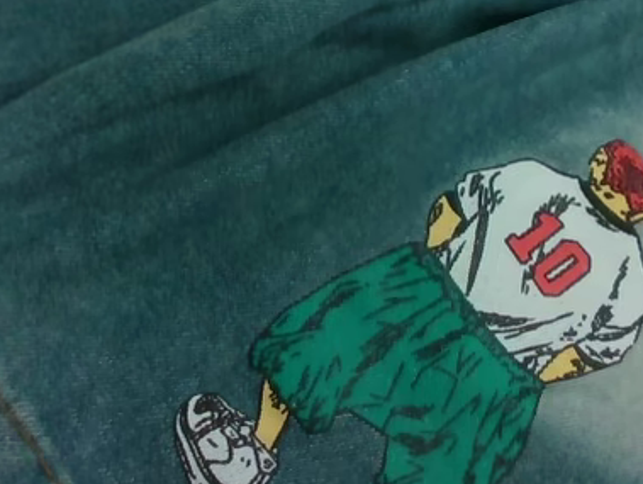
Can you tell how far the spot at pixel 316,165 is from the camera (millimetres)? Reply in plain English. Seen from the camera, the spot at pixel 316,165 lies at a depth of 250 millimeters.
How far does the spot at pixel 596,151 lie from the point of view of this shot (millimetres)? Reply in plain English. The estimated depth of the spot at pixel 596,151 from the camera is 291 millimeters.
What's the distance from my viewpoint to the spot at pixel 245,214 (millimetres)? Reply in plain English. The spot at pixel 245,214 has a depth from the camera of 239 millimeters.
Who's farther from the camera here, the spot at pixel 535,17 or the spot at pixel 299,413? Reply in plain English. Between the spot at pixel 299,413 and the spot at pixel 535,17, the one that lies farther from the camera is the spot at pixel 535,17.
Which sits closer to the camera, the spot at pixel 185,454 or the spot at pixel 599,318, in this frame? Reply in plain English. Of the spot at pixel 185,454 and the spot at pixel 599,318, the lower depth value goes to the spot at pixel 185,454.
